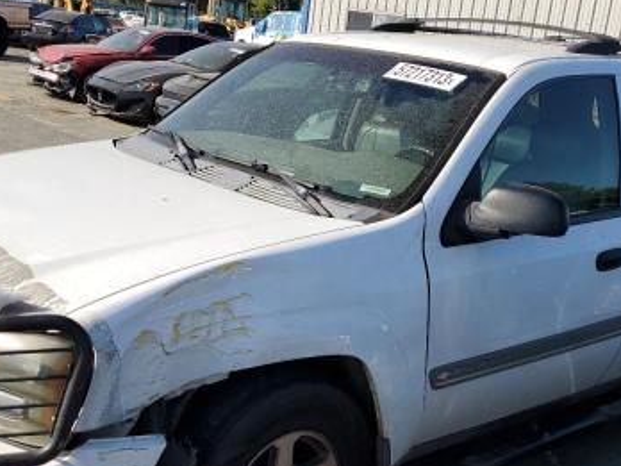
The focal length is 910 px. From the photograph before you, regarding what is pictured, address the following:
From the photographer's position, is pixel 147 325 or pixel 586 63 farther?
pixel 586 63

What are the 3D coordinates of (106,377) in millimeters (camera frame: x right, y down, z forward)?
(-499, 353, 2196)

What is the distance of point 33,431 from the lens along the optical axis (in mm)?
2216

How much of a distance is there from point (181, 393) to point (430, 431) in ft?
3.64

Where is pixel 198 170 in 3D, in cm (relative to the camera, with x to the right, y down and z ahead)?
(-41, -23, 334)

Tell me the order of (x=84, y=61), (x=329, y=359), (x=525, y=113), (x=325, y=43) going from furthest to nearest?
(x=84, y=61), (x=325, y=43), (x=525, y=113), (x=329, y=359)

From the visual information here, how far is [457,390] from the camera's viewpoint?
10.2ft

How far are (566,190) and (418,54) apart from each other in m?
0.77

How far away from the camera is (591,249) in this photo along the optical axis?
3.46 metres

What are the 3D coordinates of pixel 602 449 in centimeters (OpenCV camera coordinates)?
(142, 105, 439)

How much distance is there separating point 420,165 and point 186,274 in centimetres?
105

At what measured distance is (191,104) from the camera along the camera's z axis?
13.1ft

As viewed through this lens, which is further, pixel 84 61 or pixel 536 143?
pixel 84 61

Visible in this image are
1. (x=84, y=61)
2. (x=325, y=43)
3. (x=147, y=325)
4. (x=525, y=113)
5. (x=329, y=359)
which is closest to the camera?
(x=147, y=325)

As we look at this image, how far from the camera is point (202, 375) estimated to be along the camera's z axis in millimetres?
2362

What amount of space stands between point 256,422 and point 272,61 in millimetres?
1967

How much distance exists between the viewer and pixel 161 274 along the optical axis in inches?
93.0

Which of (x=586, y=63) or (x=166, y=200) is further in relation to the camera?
(x=586, y=63)

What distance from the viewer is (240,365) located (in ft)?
7.97

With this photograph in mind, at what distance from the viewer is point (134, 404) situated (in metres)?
2.25

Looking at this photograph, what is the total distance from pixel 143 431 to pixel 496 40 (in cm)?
253

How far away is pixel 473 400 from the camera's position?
3.20 meters

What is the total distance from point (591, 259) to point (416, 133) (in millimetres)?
860
